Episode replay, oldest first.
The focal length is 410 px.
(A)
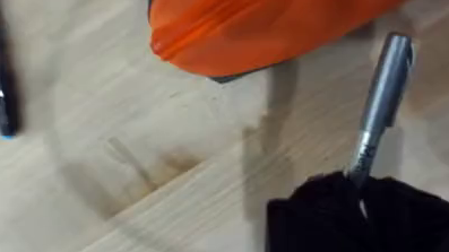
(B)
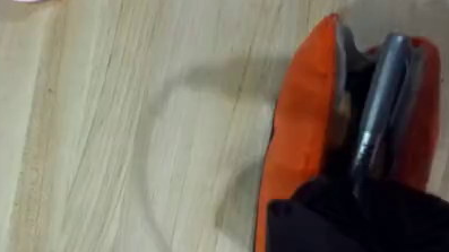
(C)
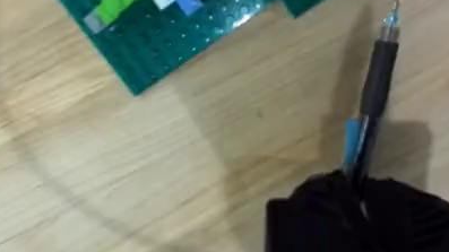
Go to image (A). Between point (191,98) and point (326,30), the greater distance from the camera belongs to point (191,98).
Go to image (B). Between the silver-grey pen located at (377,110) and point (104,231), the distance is 23.3 centimeters.
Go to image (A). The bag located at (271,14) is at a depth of 18.3 centimeters.
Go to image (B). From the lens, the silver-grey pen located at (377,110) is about 19.4 centimeters away.
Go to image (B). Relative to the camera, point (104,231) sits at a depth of 32.9 centimeters.
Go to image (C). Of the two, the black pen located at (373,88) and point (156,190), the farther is point (156,190).
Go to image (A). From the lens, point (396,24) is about 25.7 centimeters away.
